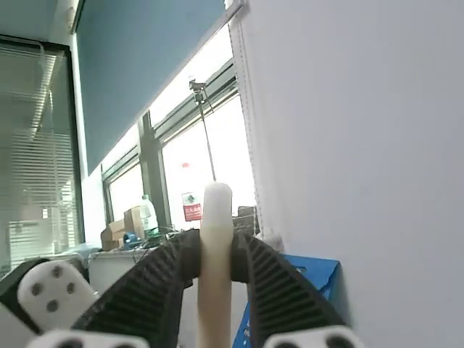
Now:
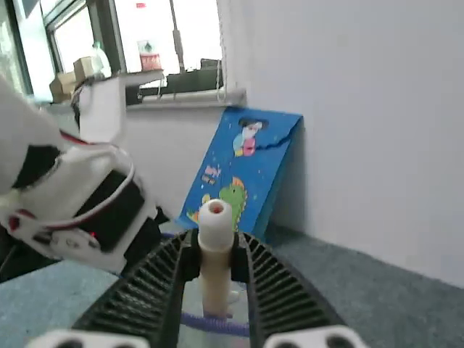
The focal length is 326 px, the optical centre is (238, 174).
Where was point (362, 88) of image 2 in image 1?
[393, 235]
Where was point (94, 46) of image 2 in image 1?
[143, 198]
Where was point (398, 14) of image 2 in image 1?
[411, 172]
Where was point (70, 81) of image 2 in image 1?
[119, 229]
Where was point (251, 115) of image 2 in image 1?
[288, 261]
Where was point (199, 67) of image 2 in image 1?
[236, 215]
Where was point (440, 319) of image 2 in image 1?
out of view
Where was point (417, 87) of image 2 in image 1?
[446, 235]
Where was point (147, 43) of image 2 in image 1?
[190, 195]
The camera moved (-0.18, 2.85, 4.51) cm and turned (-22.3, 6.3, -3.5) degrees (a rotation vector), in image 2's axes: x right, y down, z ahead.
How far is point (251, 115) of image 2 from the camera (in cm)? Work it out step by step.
Same point in image 1: (288, 261)
Lens distortion: small
Without the rotation = (288, 261) rotated by (22.3, -6.3, 3.5) degrees = (249, 133)
Parallax in y = 133 - 115 = 18 px
Pixels from centre = 133 - 174 = -41 px
Depth = (focal length · move down - pixels from centre · move ahead) / parallax = (326 · 2.85 - (-41) · 4.51) / 18 = (929.1 - (-184.91)) / 18 = 1114.01 / 18 = 61.9 cm
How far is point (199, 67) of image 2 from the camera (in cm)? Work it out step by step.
Same point in image 1: (236, 215)
Lens distortion: small
Without the rotation = (236, 215) rotated by (22.3, -6.3, 3.5) degrees = (200, 84)
Parallax in y = 84 - 67 = 17 px
Pixels from centre = 84 - 174 = -90 px
Depth = (focal length · move down - pixels from centre · move ahead) / parallax = (326 · 2.85 - (-90) · 4.51) / 17 = (929.1 - (-405.9)) / 17 = 1335 / 17 = 78.5 cm
